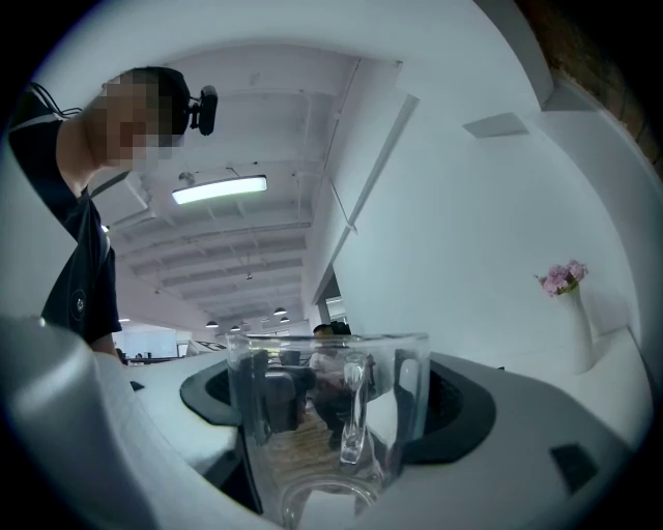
[request] What distance is the spot at pixel 335,158 from the camera at, in feet? Answer in JSON.
[reply] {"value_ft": 5.4}
[request] Between the spot at pixel 255,198 and the spot at pixel 261,315, how far is it, in feet? Answer in JSON.
[reply] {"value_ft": 15.3}
[request] Estimate the distance between the camera and the spot at pixel 222,253. Give it in feet. Answer in JSON.
[reply] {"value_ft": 11.7}
